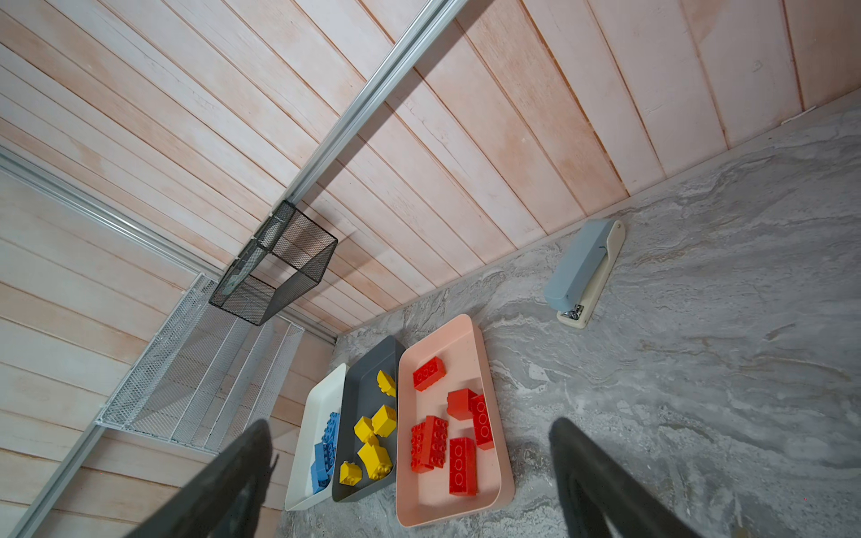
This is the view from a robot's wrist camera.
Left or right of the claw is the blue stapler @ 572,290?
right
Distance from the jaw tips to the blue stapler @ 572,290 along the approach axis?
10.7 in
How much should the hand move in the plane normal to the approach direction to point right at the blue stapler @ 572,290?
right by 8.5 in, down by 4.6 in
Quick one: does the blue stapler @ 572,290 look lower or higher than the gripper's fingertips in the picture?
higher
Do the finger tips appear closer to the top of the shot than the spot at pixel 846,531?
yes
